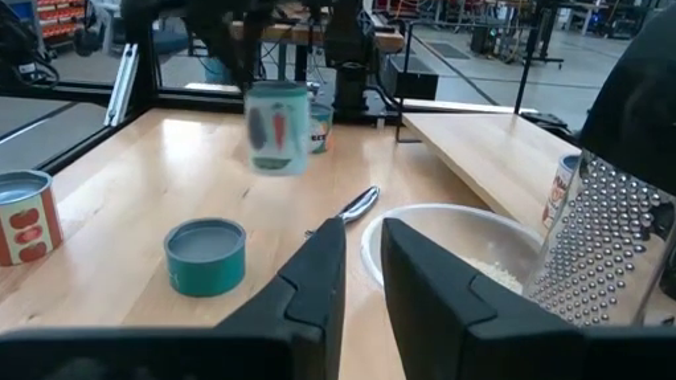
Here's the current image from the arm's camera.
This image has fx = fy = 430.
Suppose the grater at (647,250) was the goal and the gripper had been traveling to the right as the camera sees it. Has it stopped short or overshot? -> Stopped short.
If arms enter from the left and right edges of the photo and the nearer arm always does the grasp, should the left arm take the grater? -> No.
